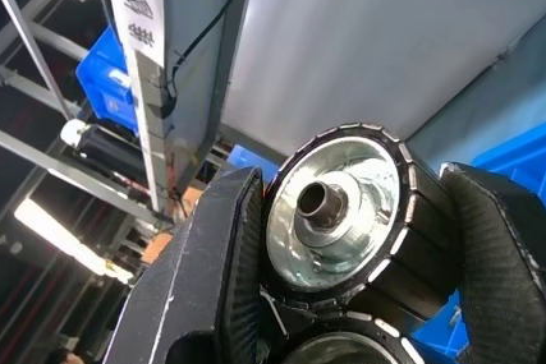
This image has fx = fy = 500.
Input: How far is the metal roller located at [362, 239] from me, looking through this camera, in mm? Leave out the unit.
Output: 81
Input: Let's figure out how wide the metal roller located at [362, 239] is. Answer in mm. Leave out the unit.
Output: 35
